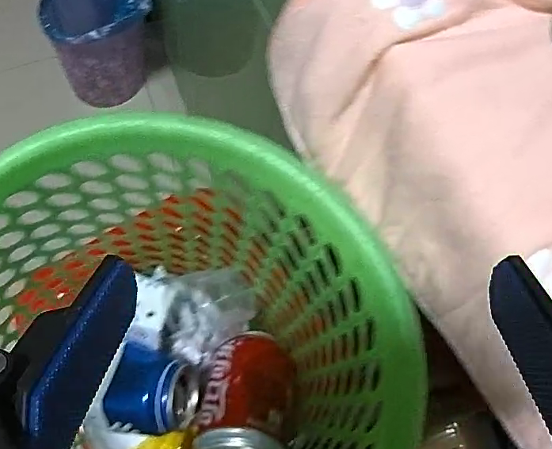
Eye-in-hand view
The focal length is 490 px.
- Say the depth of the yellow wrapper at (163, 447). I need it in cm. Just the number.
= 33.6
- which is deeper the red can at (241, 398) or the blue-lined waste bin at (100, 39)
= blue-lined waste bin
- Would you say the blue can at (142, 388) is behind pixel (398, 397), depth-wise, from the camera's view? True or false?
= True.
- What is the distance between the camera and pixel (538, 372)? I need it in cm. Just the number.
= 8.5
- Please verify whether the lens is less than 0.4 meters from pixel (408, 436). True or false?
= True.
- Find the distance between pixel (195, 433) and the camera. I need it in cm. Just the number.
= 33.1
